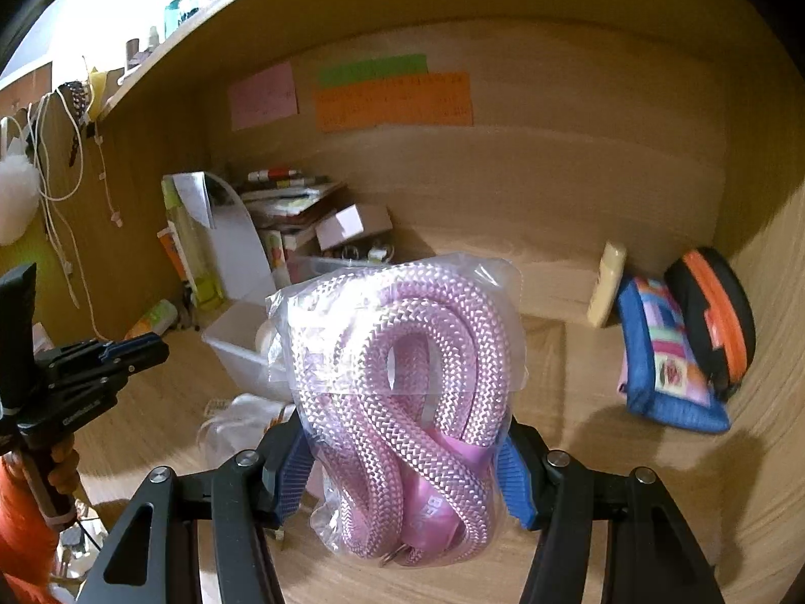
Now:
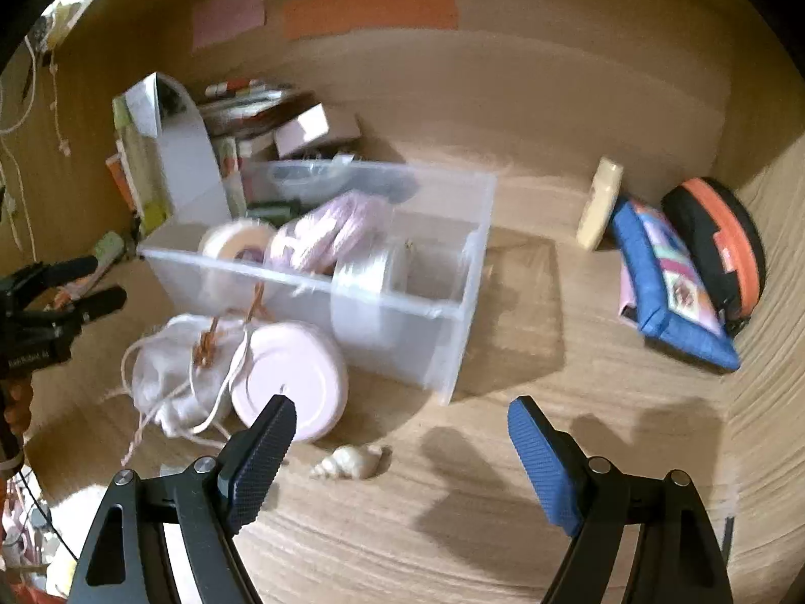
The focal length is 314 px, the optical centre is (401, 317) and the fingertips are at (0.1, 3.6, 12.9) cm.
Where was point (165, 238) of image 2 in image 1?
[224, 331]
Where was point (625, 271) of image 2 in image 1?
[625, 351]
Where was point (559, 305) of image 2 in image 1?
[563, 385]
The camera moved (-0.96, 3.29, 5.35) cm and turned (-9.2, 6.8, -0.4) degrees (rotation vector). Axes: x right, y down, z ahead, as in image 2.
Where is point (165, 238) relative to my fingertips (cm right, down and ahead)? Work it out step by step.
In image 1: (224, 331)
Lens distortion: too large to triangulate
Depth by eye ≈ 20.5 cm
Right of the camera ≈ -20.2 cm
Down from the camera ≈ -6.8 cm
From the fingertips = (right, down, depth) − fingertips = (-20.2, -6.8, 20.5) − (0.1, 3.6, 12.9) = (-20.3, -10.4, 7.6) cm
Would the fingertips close on that exact spot? no
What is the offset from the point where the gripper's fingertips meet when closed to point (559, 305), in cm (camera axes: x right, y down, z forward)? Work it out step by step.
In image 1: (563, 385)
Lens distortion: too large to triangulate
Depth by eye ≈ 23.9 cm
Right of the camera ≈ 13.3 cm
Down from the camera ≈ -1.1 cm
From the fingertips = (right, down, depth) − fingertips = (13.3, -1.1, 23.9) − (0.1, 3.6, 12.9) = (13.2, -4.7, 11.0) cm
Would the fingertips close on that exact spot? no
